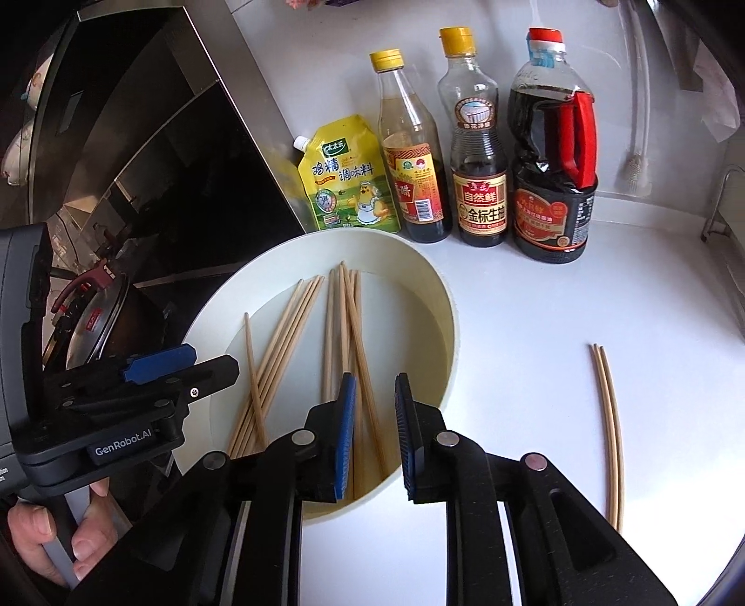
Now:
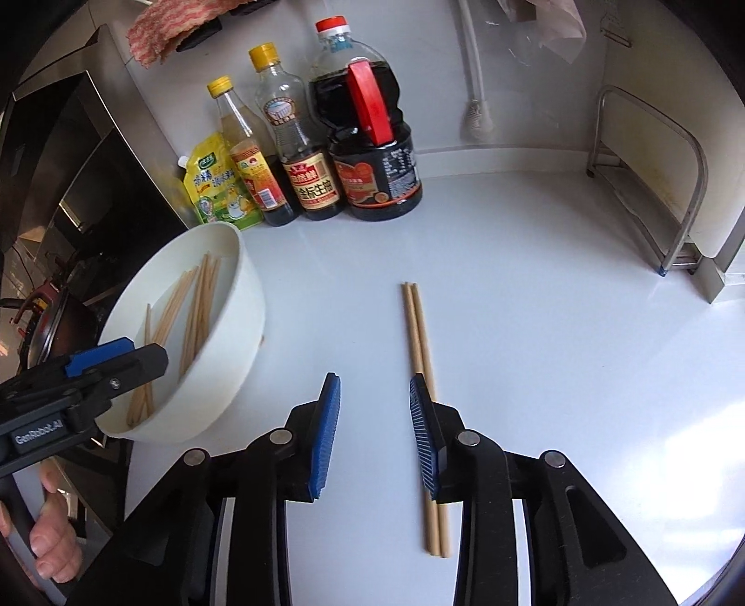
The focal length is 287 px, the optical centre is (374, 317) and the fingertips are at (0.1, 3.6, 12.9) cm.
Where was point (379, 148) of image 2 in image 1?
[579, 192]
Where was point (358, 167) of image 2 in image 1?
[555, 206]
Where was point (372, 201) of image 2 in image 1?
[552, 242]
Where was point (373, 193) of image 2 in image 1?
[557, 235]
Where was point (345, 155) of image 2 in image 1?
[537, 186]
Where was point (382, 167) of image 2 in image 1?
[576, 212]
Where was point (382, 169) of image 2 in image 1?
[574, 214]
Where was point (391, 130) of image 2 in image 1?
[593, 175]
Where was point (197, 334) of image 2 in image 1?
[336, 360]
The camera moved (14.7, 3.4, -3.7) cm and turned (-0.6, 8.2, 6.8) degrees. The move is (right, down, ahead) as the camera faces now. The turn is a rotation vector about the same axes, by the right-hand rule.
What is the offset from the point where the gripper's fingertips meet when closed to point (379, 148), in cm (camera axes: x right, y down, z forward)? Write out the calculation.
Match in image 1: (579, 192)
Lens distortion: too large to triangulate
Estimated depth ≈ 26.7 cm
Right of the camera ≈ 0.6 cm
Down from the camera ≈ -17.8 cm
From the fingertips = (right, down, depth) − fingertips = (0.6, -17.8, 26.7) − (0.1, 3.6, 12.9) = (0.5, -21.4, 13.8) cm
Between the fingers? no
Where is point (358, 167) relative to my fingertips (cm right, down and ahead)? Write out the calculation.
Match in image 1: (555, 206)
Lens distortion: too large to triangulate
Estimated depth ≈ 28.6 cm
Right of the camera ≈ -1.7 cm
Down from the camera ≈ -16.5 cm
From the fingertips = (right, down, depth) − fingertips = (-1.7, -16.5, 28.6) − (0.1, 3.6, 12.9) = (-1.8, -20.1, 15.7) cm
Between the fingers? no
